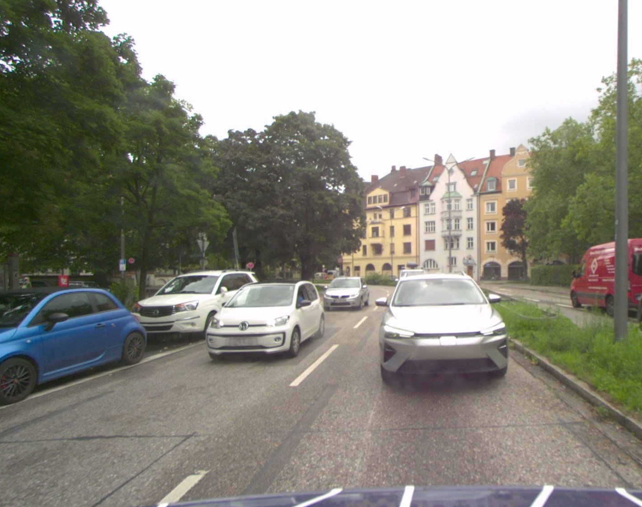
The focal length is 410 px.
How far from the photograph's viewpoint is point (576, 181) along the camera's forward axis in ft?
99.5

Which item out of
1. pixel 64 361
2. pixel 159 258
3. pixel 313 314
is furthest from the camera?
pixel 159 258

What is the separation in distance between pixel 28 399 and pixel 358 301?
12.7 metres

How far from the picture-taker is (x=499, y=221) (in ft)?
224

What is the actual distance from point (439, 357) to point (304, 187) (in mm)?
35581

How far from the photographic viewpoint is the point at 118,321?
327 inches

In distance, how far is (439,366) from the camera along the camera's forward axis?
4699 millimetres

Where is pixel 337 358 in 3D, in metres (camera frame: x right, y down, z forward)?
(0.40, 2.11, 8.26)

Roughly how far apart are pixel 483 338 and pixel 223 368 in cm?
504

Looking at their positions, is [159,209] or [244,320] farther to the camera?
[159,209]

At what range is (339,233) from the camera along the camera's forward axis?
40.8 meters

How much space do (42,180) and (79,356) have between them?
5846 millimetres

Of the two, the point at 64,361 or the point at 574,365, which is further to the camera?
the point at 64,361

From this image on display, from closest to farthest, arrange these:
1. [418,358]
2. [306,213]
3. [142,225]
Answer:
[418,358], [142,225], [306,213]

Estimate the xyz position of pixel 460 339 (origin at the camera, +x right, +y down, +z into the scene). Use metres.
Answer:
(1.73, 1.06, 4.75)

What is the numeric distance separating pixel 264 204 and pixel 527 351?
105 feet

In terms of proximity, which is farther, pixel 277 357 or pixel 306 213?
pixel 306 213

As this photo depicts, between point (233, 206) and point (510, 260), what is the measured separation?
52011mm

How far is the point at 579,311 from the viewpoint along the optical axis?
14.8 metres

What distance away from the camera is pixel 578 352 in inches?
219

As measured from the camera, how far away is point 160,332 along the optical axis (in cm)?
1070

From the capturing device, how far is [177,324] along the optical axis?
1075 cm

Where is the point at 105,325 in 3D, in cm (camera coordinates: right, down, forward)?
(-353, 127, 795)
